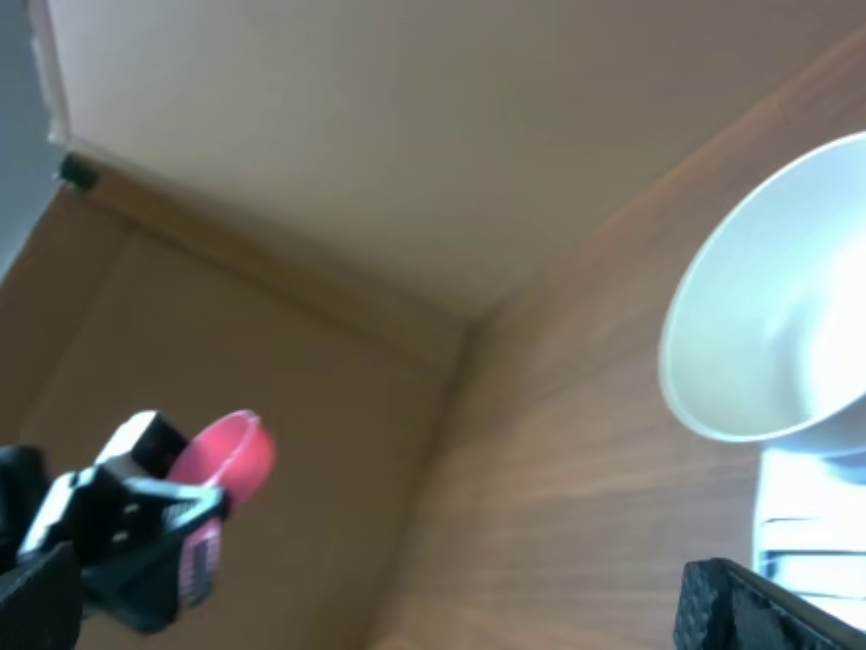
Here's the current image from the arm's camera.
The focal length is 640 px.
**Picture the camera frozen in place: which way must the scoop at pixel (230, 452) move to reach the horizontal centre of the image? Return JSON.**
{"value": "right"}

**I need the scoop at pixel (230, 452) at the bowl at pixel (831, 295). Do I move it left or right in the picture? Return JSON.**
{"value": "right"}

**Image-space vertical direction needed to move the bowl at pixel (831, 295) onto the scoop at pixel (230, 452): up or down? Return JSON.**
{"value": "down"}

